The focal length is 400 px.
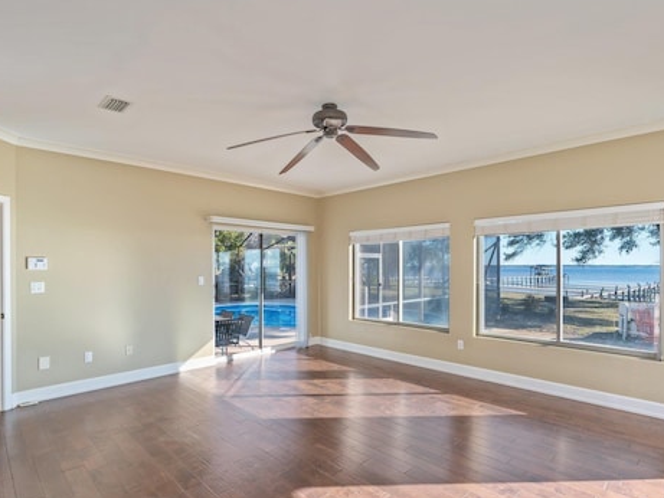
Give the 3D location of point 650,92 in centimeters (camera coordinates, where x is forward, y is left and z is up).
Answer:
(330, -251, 122)

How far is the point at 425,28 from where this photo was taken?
238 centimetres

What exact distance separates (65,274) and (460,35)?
14.9 ft

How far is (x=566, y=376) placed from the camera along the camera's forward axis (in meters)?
4.45

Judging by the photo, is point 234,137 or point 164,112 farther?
point 234,137

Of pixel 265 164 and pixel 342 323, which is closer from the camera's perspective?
pixel 265 164

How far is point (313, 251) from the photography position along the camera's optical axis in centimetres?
736

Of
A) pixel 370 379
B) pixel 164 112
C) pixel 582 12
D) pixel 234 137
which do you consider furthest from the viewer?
pixel 370 379

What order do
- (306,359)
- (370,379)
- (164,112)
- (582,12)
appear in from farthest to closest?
(306,359)
(370,379)
(164,112)
(582,12)

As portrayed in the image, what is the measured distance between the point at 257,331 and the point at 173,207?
106 inches

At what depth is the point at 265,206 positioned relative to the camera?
6.59 meters

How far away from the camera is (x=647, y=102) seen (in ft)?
11.5

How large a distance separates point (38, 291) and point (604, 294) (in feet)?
19.9

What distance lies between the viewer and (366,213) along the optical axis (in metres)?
6.68

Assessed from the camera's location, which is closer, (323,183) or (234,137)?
(234,137)

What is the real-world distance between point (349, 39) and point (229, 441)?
10.3 ft

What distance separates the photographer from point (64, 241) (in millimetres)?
4513

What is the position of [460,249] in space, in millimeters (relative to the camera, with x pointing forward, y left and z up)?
(5427, -1704, -22)

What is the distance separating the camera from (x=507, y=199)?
5.00 meters

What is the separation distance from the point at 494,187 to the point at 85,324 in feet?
17.0

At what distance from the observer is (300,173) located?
584 centimetres

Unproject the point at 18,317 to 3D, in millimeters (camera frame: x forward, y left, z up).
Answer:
(4147, 3286, -722)

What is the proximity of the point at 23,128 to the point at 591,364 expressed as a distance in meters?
6.26
